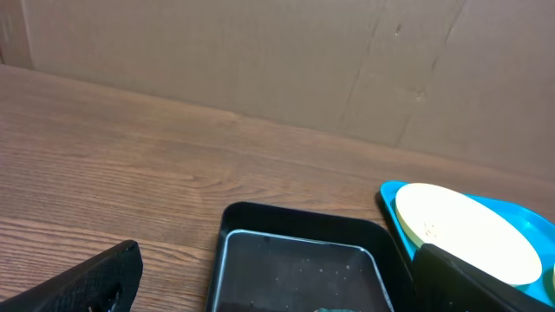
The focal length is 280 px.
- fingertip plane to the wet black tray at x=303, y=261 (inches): 6.0
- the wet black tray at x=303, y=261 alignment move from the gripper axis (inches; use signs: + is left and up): (-1.1, -6.4)
